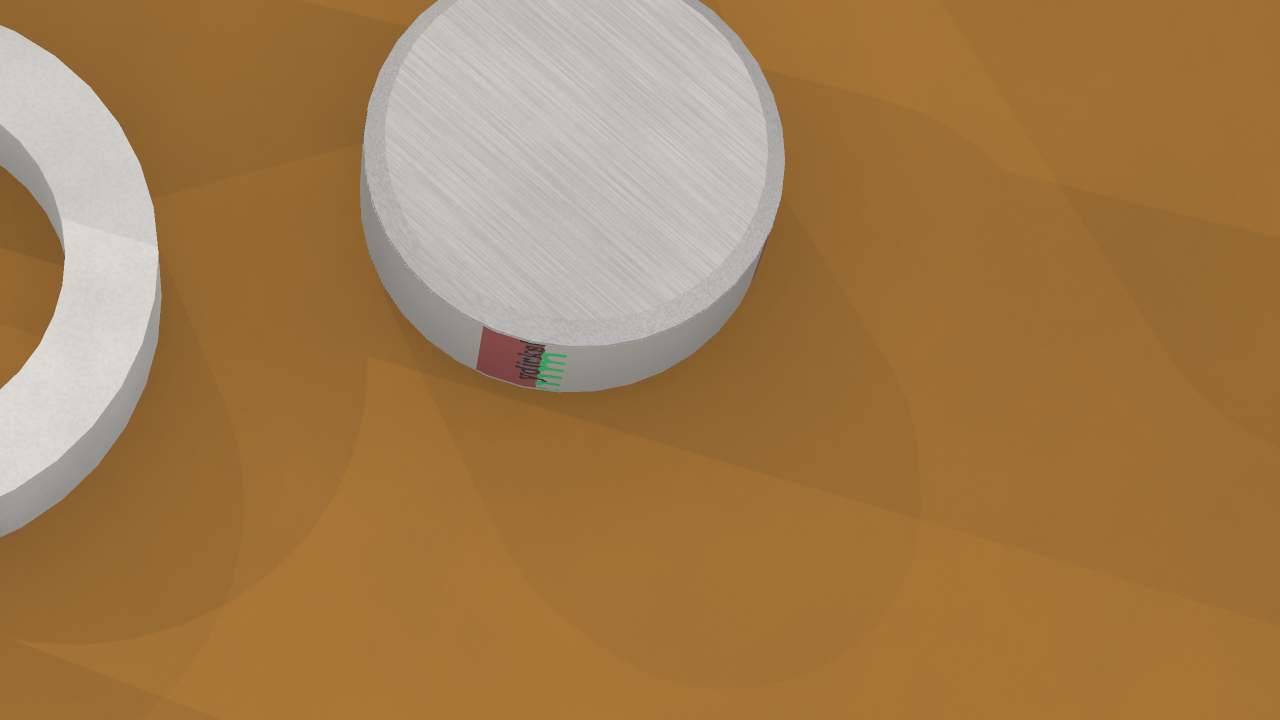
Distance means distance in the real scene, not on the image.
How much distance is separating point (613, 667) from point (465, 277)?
84 millimetres

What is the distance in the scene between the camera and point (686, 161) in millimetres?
709

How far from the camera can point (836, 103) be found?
2.480 feet

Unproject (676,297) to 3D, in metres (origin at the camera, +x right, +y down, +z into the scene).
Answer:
(0.007, -0.012, 0.699)

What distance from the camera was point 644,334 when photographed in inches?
27.53

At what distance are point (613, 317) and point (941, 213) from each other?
0.090 meters

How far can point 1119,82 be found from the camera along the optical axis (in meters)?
0.764

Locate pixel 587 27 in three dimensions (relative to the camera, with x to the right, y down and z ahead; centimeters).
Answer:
(-1.1, -6.7, 71.7)

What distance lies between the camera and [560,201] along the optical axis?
70.3cm

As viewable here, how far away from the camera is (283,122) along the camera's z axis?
2.433ft

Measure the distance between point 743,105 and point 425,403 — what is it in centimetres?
8.9

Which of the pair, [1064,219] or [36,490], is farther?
[1064,219]

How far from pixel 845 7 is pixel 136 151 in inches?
6.10

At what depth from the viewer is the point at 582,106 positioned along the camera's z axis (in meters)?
0.711

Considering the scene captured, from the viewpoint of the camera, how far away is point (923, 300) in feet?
2.435

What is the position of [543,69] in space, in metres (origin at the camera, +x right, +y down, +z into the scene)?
(-0.019, -0.058, 0.713)

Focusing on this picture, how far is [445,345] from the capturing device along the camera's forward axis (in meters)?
0.719

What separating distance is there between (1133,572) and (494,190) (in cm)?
15.3

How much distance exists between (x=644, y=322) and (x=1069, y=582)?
0.105 m

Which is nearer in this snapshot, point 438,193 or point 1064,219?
point 438,193
